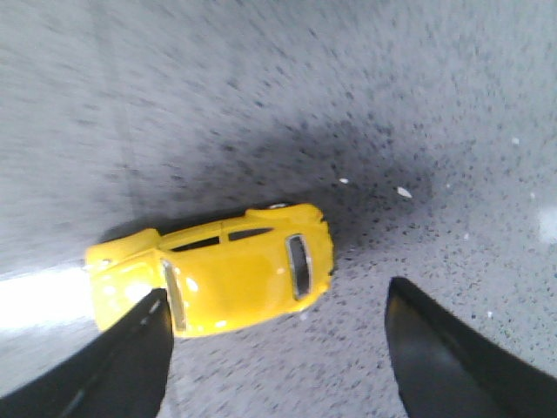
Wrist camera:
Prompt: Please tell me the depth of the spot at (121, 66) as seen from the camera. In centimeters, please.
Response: Roughly 18.0 centimeters.

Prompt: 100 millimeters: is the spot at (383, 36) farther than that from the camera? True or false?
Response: true

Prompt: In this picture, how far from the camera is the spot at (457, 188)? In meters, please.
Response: It's roughly 0.211 meters from the lens.

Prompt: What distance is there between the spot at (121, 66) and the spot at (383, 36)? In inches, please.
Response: 4.6 inches

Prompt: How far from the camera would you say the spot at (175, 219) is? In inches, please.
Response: About 7.5 inches.

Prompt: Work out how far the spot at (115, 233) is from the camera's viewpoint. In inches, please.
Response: Roughly 7.4 inches from the viewpoint.

